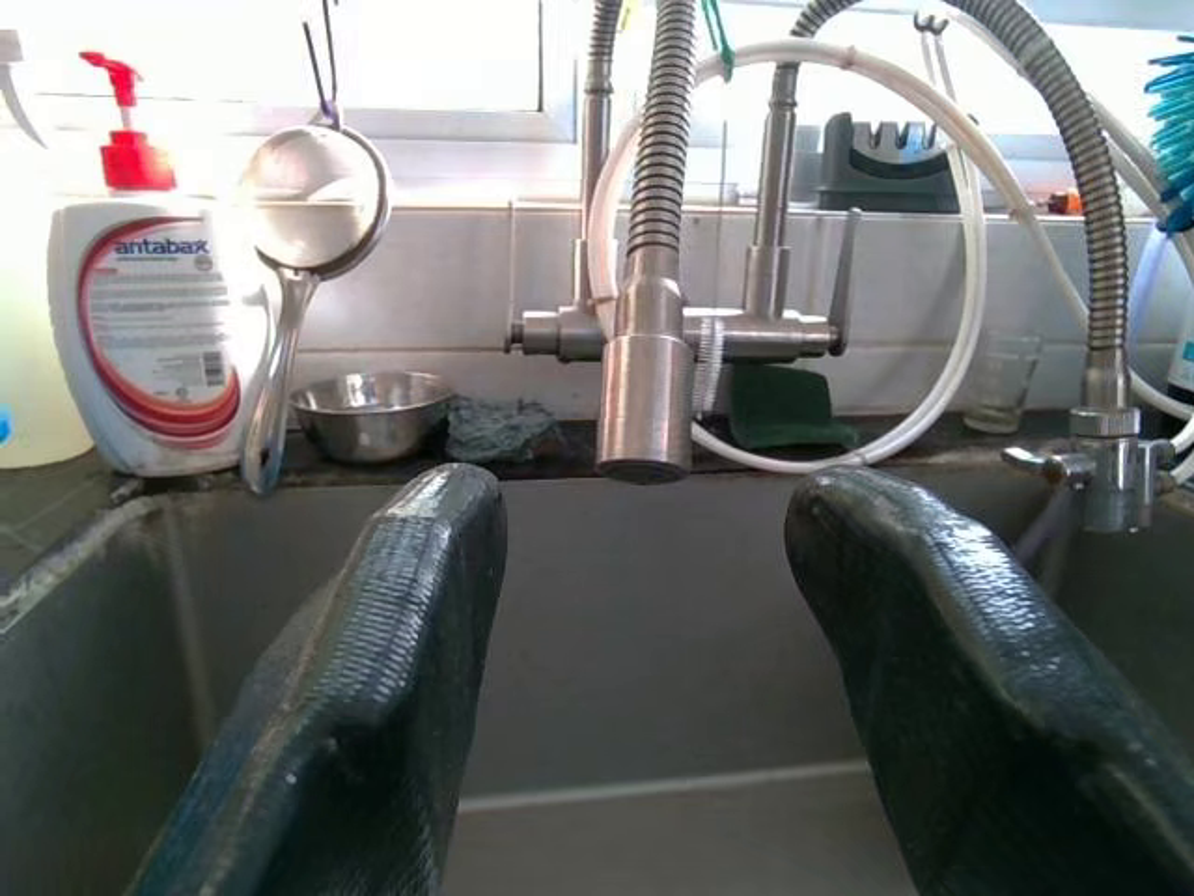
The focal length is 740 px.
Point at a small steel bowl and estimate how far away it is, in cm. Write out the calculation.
Pixel: (366, 419)
Edges: (298, 421), (445, 414)
Span in the image = √((445 - 298)² + (421 - 414)²) = 147 px
Actual span ≈ 7.6 cm
Distance = focal length · actual span / span in the image = 740 · 7.6 / 147 = 38.3 cm
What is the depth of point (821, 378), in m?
0.463
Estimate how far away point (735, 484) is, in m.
0.414
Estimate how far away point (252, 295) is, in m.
0.372
